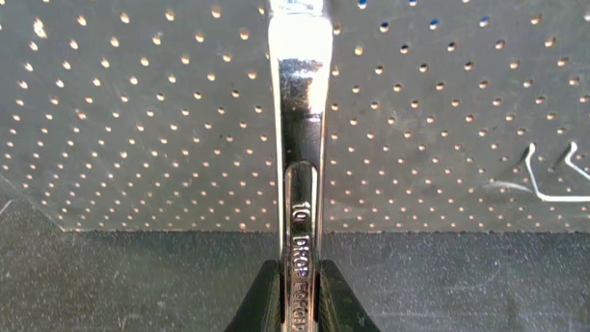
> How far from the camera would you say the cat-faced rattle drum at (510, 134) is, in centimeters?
No cat-faced rattle drum in view, so I can't say.
